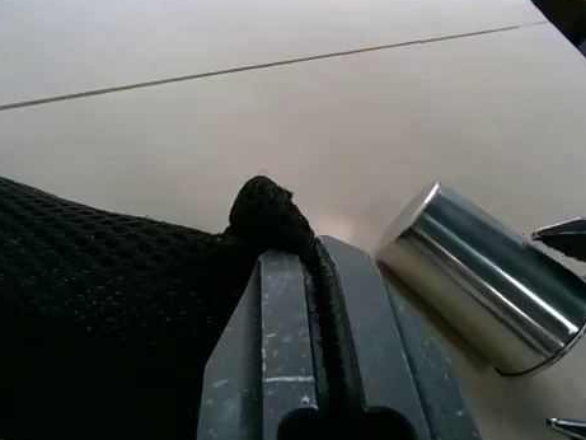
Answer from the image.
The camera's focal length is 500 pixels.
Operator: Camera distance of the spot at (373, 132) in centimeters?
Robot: 30.5 cm
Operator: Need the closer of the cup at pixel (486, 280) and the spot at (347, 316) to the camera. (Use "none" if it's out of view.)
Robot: the spot at (347, 316)
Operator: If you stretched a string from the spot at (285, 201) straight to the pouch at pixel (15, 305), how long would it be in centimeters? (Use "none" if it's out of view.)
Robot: 7.3 cm
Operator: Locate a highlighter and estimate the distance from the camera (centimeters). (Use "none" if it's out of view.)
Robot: none
